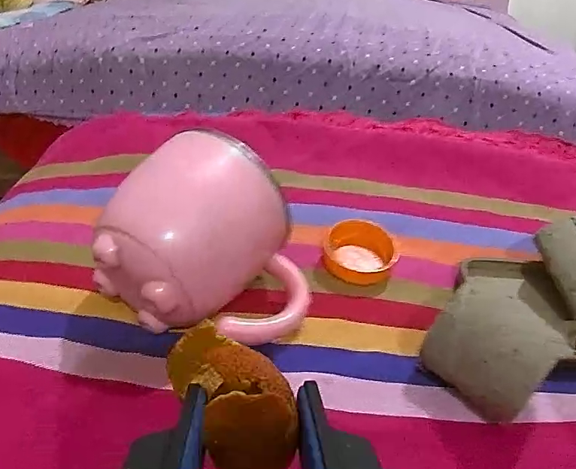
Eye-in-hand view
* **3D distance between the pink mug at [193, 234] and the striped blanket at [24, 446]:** 0.112 m.
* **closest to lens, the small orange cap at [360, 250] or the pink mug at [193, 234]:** The pink mug.
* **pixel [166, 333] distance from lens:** 0.207 m.
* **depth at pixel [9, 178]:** 1.104 m.
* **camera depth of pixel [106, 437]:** 0.160 m.
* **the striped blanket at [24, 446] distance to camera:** 0.149 m.
